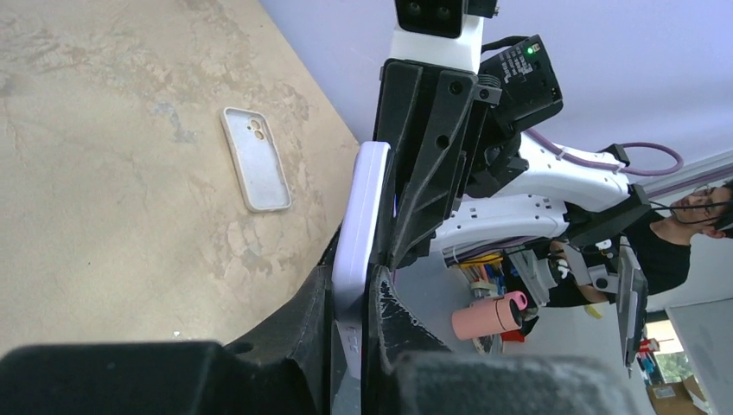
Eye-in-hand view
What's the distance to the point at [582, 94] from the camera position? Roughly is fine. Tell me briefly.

I'd say 64 cm.

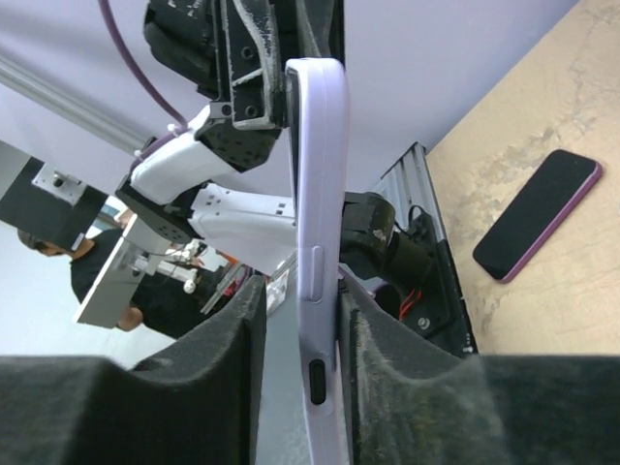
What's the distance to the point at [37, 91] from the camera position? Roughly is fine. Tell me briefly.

I'd say 72 cm.

